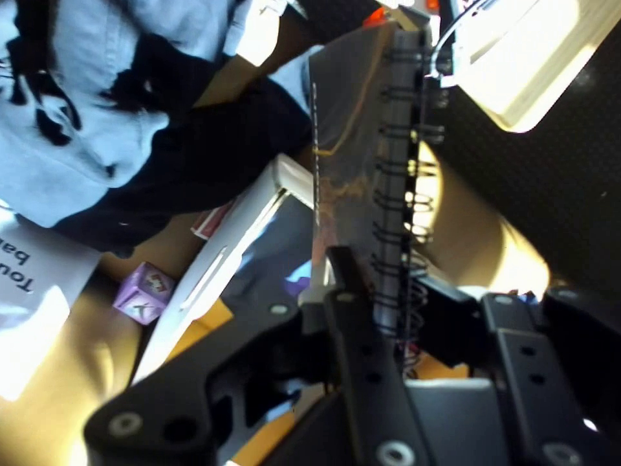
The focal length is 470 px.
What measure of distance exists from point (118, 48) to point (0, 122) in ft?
0.494

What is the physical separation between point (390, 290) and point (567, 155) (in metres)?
0.984

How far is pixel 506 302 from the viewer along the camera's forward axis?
0.125 meters

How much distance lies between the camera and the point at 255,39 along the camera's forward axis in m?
0.671

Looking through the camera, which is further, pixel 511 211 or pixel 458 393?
pixel 511 211

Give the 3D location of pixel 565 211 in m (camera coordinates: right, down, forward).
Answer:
(0.516, -0.043, 0.997)

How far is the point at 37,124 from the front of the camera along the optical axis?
503 millimetres

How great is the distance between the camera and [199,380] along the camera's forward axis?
93 mm

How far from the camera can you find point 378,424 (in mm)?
75

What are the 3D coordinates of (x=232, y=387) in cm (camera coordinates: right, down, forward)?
(-1.6, 3.2, 9.9)

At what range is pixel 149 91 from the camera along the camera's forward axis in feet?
1.753

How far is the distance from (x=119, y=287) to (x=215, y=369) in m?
0.721

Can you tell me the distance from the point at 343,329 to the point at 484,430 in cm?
3.4

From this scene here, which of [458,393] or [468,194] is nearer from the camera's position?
[458,393]

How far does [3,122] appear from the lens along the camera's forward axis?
49.6 centimetres

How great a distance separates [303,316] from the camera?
0.127m
